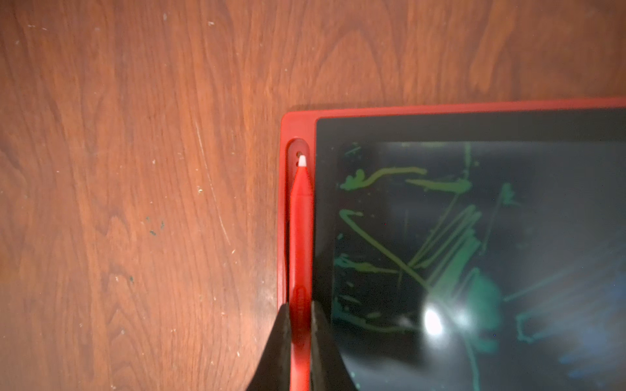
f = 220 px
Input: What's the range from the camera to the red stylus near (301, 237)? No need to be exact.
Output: approx. 9 centimeters
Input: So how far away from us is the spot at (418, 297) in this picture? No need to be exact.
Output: approx. 8 centimeters
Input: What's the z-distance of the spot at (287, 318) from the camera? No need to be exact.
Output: approx. 8 centimeters
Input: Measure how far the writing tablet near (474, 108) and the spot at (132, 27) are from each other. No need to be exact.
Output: approx. 15 centimeters
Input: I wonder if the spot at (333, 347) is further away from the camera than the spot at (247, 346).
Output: no
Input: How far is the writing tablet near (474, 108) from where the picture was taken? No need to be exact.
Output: approx. 7 centimeters
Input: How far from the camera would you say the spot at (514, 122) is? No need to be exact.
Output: approx. 7 centimeters
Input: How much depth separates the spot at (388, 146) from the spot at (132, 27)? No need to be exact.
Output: approx. 3 centimeters
